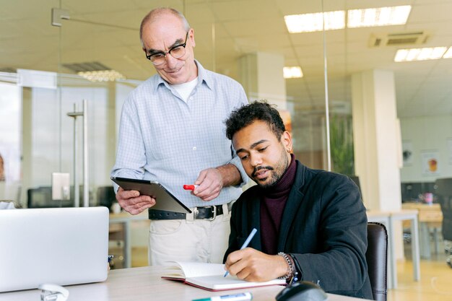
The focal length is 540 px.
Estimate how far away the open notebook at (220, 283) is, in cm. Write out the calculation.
Edges: (162, 275), (285, 282)
True span: about 33.0 cm
Span in pixels = sqrt((285 - 162)^2 + (282 - 275)^2) = 123 px
Distance from the camera = focal length * true span / span in pixels = 540 * 33.0 / 123 = 144.9 cm
